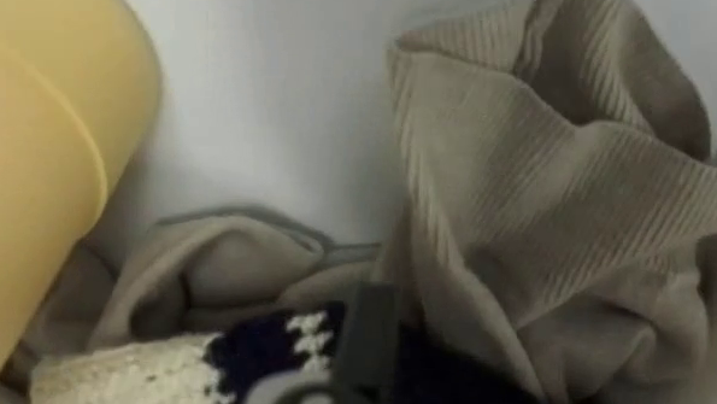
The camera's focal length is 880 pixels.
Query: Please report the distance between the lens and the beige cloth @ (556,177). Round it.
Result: approx. 10 inches
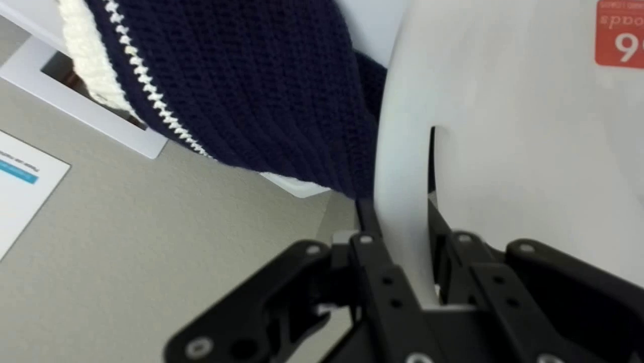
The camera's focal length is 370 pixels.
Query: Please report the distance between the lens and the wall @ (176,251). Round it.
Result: approx. 29 inches
